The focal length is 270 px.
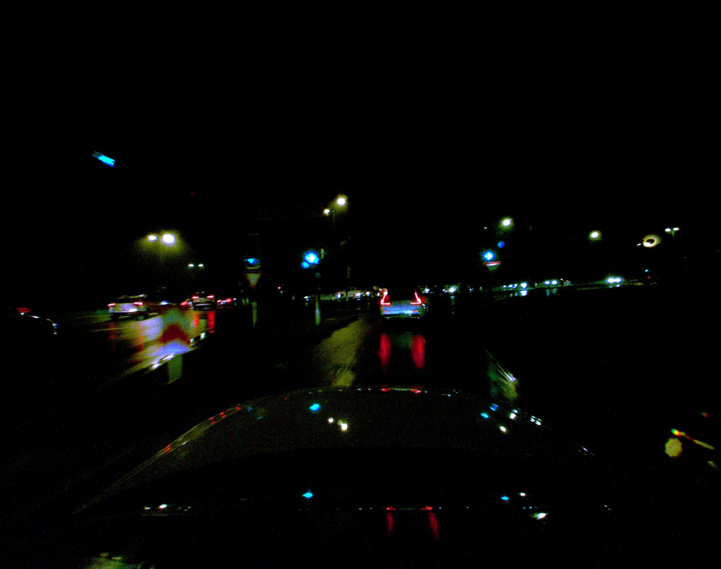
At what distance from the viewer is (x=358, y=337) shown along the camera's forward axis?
8.06 m

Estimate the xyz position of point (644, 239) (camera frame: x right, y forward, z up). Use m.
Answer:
(21.65, 20.93, 3.36)

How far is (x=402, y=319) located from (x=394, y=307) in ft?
1.73

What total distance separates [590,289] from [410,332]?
21.6m

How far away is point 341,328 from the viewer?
9844mm

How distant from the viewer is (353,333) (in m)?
8.72

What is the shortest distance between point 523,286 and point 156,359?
164ft

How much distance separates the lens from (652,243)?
20446 mm

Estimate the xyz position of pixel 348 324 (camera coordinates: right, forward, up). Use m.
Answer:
(-0.68, 10.89, -1.66)

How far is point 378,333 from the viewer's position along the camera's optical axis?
867cm

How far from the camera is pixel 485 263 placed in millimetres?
12177

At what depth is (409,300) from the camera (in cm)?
1004

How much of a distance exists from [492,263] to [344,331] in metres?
7.48

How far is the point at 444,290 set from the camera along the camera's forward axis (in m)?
36.7

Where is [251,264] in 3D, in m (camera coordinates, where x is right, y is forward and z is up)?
(-13.23, 31.38, 2.10)

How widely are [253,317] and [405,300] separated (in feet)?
30.2

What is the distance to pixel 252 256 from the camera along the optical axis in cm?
3124
